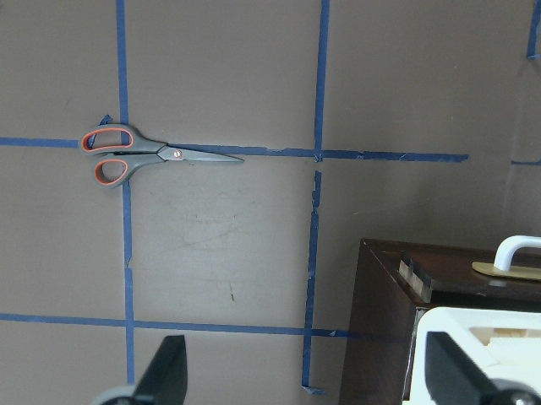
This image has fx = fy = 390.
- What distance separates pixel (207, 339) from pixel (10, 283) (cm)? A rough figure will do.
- 28 cm
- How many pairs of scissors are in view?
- There is one pair of scissors in view.
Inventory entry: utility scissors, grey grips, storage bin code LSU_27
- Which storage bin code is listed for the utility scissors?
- The storage bin code listed is LSU_27.
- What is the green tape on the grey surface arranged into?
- The tape is actually blue, and it is arranged into a grid.
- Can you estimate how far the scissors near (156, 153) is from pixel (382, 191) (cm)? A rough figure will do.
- 29 cm
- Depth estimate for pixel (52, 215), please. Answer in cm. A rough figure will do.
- 51 cm
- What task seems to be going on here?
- It's not certain, but the gripper may be about to pick up the scissors or handle the dark box with the white front.
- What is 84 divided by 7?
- 84 divided by 7 is 12.
